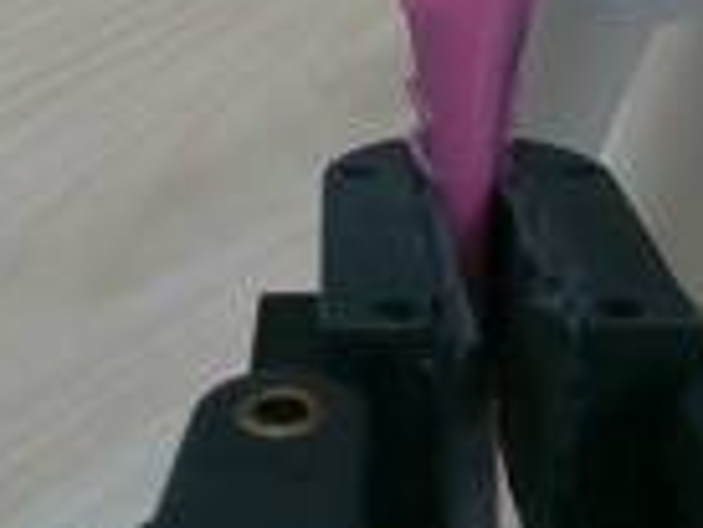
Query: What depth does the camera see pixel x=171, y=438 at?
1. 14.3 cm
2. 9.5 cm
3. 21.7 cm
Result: 3
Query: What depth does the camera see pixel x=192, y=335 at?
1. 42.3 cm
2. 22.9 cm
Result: 2
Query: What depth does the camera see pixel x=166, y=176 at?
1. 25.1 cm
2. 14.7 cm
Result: 1
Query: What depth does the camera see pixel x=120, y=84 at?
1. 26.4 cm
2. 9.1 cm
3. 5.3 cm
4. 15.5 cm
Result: 1
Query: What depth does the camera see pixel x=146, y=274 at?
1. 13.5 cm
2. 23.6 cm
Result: 2
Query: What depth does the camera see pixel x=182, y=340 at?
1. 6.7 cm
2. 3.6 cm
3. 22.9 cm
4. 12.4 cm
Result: 3
